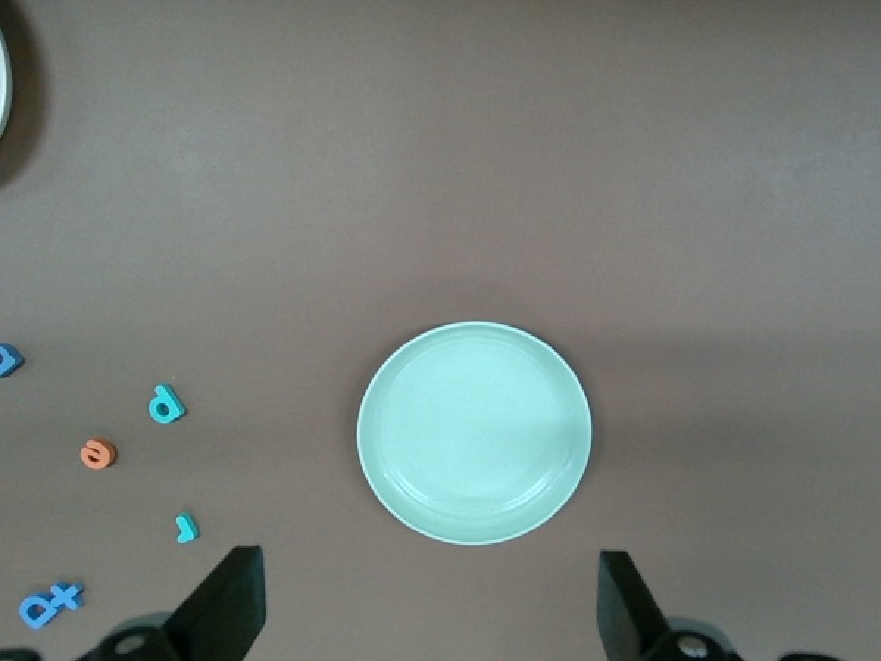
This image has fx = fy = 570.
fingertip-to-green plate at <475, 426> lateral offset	right by 0.015 meters
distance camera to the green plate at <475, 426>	0.501 meters
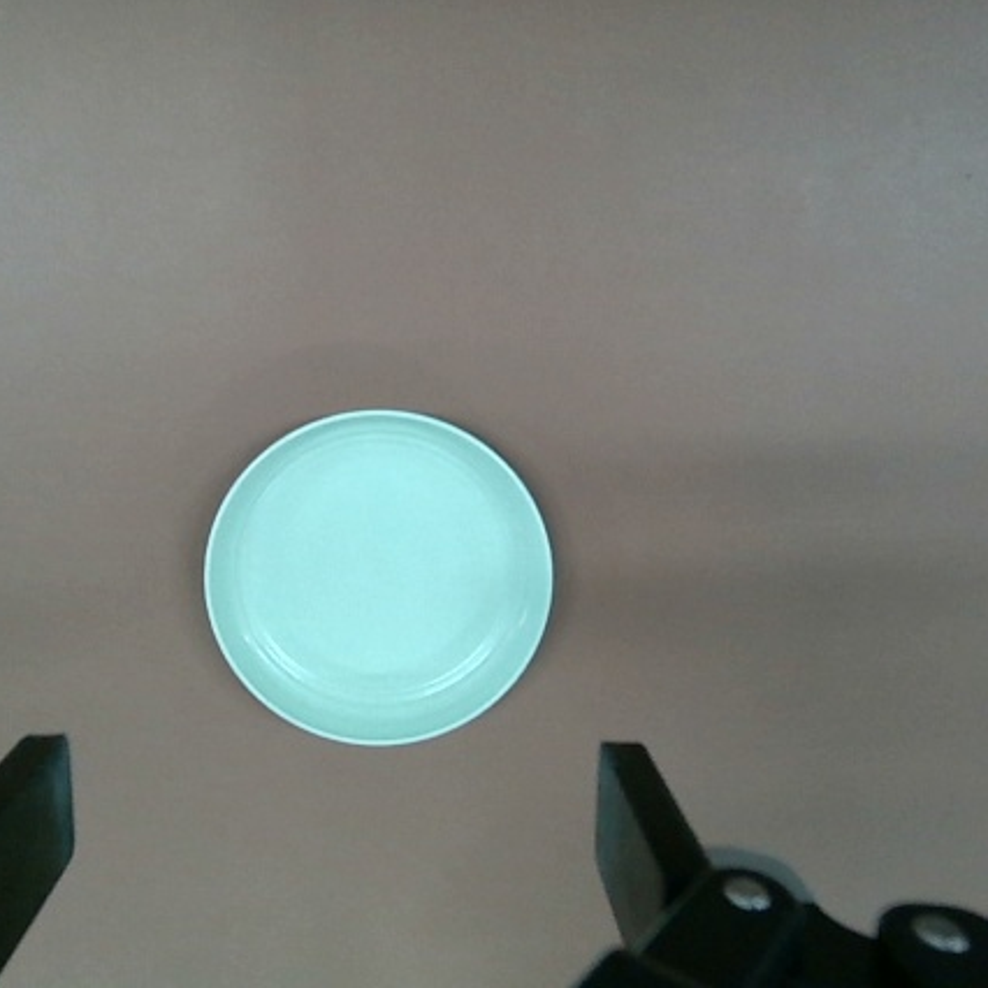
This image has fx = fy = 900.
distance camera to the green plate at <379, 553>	0.531 meters
